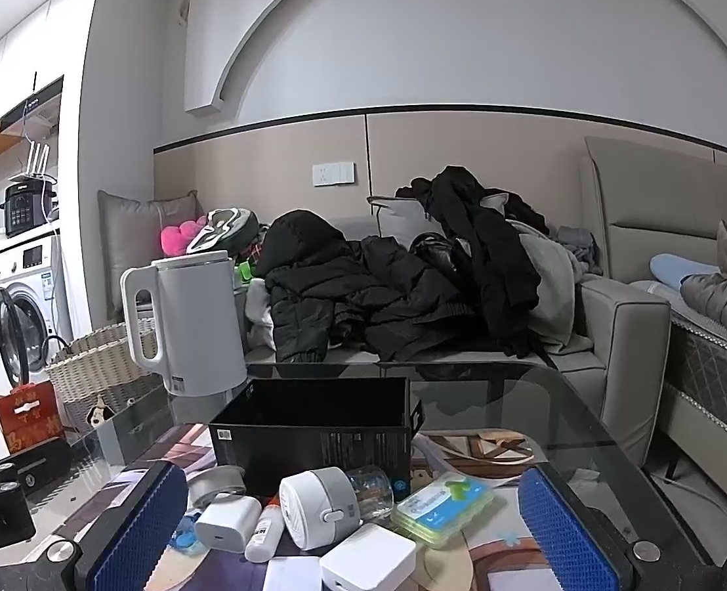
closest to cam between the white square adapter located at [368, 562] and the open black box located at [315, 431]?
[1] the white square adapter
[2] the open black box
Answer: [1]
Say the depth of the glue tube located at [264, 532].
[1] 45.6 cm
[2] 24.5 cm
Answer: [2]
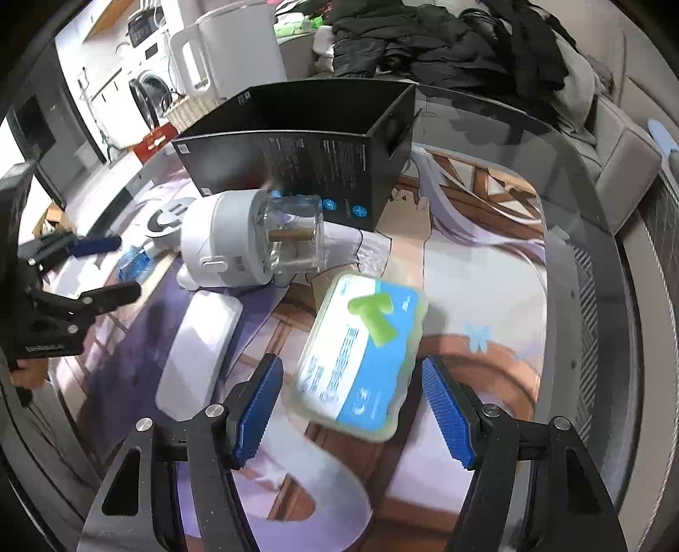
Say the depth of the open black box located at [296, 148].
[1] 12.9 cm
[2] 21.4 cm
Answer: [1]
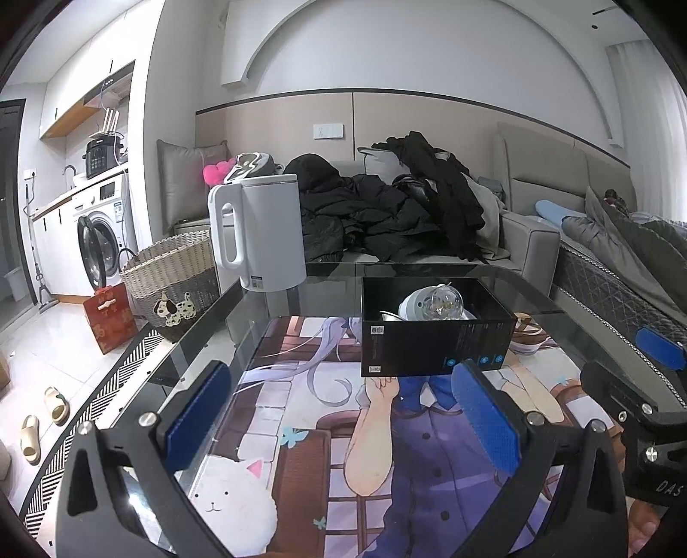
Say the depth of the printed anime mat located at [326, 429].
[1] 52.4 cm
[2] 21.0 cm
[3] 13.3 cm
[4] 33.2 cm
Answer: [2]
